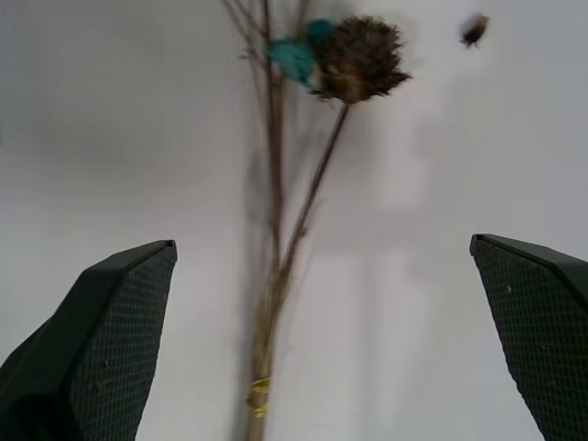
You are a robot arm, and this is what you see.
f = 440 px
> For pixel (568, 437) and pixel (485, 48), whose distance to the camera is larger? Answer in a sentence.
Between pixel (568, 437) and pixel (485, 48), the greater distance from the camera belongs to pixel (485, 48).
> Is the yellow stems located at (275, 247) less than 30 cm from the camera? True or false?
True.
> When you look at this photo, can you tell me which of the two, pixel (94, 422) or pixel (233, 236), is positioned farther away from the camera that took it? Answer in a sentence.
Checking pixel (94, 422) against pixel (233, 236), the farther from the camera turns out to be pixel (233, 236).
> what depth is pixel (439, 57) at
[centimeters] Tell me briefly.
The camera sees pixel (439, 57) at a depth of 15.8 cm.
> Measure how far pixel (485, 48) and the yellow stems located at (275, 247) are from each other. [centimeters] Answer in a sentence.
The distance from pixel (485, 48) to the yellow stems located at (275, 247) is 10.6 cm.
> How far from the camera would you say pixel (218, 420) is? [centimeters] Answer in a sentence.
From the look of it, pixel (218, 420) is 17.2 cm from the camera.
